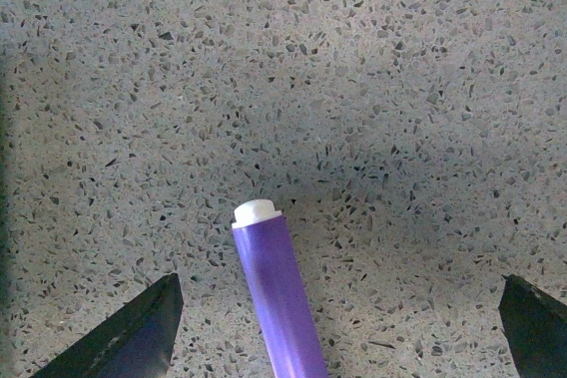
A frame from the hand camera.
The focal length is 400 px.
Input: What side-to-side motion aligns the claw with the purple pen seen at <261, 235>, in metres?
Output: 0.021 m left
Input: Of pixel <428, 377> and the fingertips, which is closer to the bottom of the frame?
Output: pixel <428, 377>
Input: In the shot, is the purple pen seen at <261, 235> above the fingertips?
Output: yes
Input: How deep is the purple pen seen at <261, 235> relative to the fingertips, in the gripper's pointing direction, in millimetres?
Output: 17 mm
